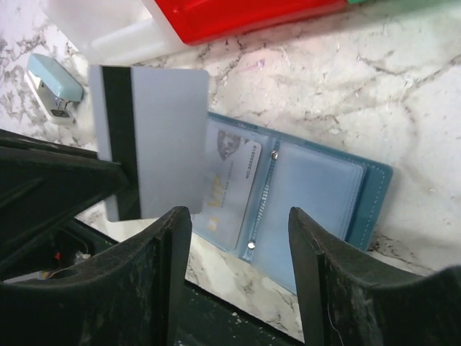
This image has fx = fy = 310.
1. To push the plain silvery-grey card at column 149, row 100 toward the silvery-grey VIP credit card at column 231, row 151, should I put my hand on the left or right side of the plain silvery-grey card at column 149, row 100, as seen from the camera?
left
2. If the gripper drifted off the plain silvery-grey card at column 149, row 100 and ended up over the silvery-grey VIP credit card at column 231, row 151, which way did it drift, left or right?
right
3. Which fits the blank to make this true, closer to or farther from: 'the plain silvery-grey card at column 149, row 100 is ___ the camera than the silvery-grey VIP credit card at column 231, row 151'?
closer to
